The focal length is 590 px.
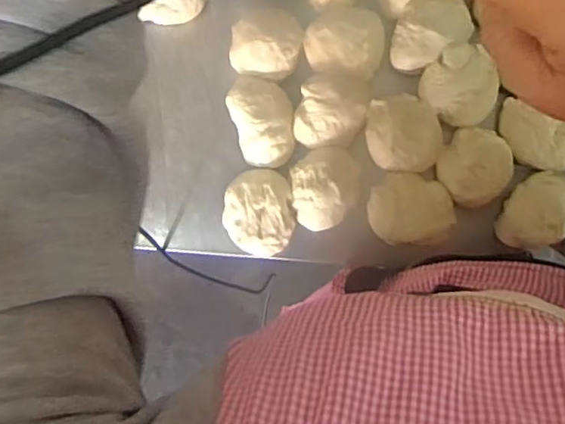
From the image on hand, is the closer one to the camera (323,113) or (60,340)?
(60,340)

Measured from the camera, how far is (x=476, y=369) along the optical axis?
0.888 feet

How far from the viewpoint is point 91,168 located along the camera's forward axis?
0.873 ft

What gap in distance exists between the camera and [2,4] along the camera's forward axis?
0.682 ft

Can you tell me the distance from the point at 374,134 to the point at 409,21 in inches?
4.19

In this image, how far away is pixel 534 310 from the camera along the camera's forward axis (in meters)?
0.291

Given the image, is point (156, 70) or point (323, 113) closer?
point (323, 113)

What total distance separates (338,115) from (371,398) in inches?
13.18

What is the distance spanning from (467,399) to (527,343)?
0.146 ft

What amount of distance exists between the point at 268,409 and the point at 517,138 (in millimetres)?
388

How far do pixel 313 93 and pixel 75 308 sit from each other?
14.60 inches

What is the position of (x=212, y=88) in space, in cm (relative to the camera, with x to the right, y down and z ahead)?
(-7.1, -12.4, 59.1)

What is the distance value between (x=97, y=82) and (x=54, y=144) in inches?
1.22

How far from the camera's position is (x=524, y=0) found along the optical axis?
0.251m

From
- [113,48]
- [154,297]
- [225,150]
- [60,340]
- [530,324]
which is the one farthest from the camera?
[154,297]

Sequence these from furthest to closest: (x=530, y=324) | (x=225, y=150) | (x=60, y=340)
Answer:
(x=225, y=150) > (x=530, y=324) > (x=60, y=340)

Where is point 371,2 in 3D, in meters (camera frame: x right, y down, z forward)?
(0.084, -0.199, 0.561)

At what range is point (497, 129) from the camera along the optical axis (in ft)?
1.790

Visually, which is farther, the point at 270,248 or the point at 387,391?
the point at 270,248

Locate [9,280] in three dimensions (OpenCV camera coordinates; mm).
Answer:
(-98, 24, 206)

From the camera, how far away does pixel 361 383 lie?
0.850 ft

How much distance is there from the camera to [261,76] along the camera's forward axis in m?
0.567

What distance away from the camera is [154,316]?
4.589 feet
